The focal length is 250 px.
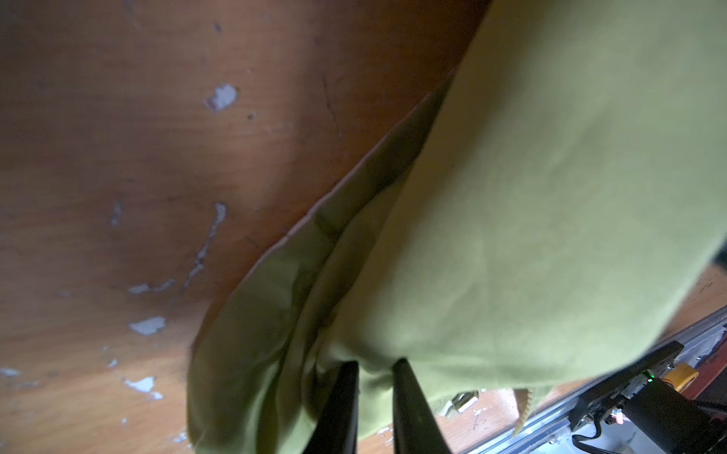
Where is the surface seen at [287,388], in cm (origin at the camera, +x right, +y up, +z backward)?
(-3.4, -5.7, -10.0)

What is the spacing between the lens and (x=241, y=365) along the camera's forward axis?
9.5 centimetres

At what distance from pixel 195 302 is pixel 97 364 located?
3.3 centimetres

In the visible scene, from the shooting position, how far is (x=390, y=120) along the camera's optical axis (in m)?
0.080

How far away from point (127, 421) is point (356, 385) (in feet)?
0.286

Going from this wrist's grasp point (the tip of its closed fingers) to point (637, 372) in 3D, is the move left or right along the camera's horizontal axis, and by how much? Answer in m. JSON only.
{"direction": "right", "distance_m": 0.330}

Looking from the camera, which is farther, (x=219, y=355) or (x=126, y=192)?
(x=219, y=355)

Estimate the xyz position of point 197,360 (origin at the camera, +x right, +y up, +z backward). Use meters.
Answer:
(-0.064, -0.043, -0.091)

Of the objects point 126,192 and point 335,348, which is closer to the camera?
point 126,192

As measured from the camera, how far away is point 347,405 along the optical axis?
7.1 centimetres

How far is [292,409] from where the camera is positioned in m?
0.101

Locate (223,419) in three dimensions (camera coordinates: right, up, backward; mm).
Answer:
(-60, -69, -101)

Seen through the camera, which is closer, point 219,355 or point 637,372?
point 219,355

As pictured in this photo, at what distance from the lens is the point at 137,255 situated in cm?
7.1

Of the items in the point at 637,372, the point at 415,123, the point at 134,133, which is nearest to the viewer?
the point at 134,133

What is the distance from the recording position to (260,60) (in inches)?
2.44

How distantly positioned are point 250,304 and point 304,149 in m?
0.054

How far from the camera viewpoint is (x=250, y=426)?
10.5cm

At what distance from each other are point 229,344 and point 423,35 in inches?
4.47

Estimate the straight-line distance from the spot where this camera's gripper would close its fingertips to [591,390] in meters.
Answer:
0.354

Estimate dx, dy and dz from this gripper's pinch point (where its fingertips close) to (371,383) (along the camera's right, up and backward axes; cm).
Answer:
(-0.1, -0.2, -0.2)

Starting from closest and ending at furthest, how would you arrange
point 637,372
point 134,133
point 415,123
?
point 134,133 → point 415,123 → point 637,372

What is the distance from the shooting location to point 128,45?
0.175 feet

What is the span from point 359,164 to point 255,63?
3.7 centimetres

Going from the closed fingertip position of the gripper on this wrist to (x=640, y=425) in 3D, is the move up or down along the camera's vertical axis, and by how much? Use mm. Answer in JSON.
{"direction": "down", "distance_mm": 172}

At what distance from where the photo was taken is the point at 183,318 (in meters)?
0.084
